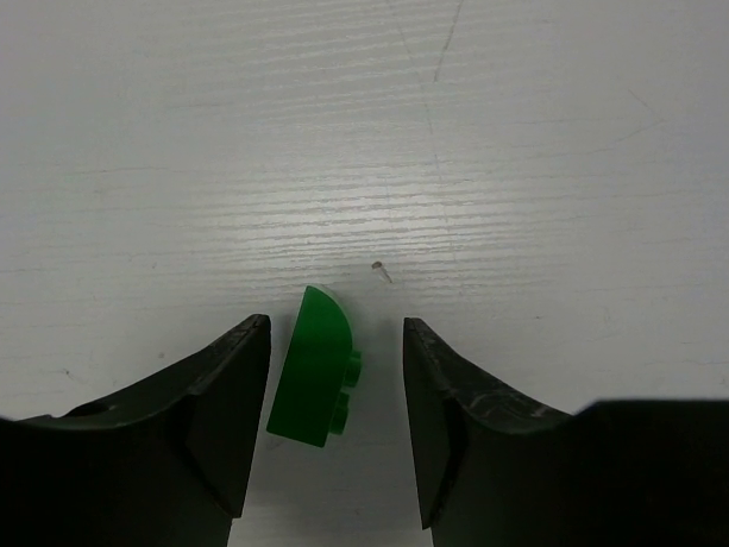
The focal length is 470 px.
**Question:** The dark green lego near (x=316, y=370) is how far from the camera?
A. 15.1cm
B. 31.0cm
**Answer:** A.

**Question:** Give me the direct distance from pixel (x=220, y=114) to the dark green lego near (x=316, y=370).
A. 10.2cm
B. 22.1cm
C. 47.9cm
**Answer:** A.

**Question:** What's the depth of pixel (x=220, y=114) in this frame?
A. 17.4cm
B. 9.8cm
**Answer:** A.

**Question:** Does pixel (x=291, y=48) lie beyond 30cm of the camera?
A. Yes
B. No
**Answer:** B.

